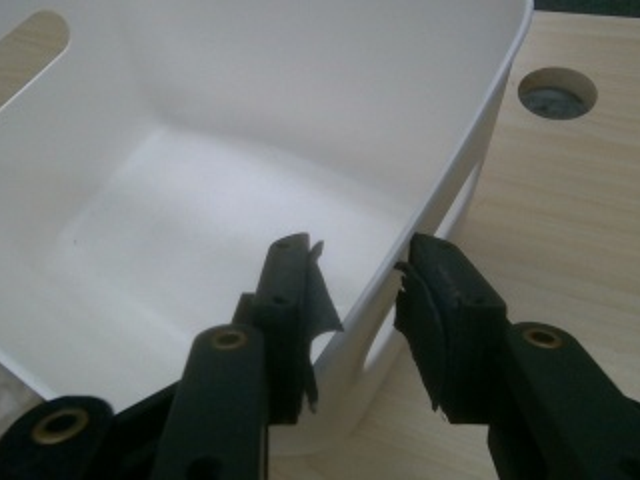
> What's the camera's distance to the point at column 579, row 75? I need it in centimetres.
30.0 centimetres
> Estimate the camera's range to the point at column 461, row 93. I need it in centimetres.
21.3 centimetres
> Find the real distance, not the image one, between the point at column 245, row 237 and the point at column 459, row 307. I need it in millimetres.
216 millimetres
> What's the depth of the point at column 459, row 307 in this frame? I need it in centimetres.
7.2 centimetres
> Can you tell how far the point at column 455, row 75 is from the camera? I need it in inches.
8.3 inches
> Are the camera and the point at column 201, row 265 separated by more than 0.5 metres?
no
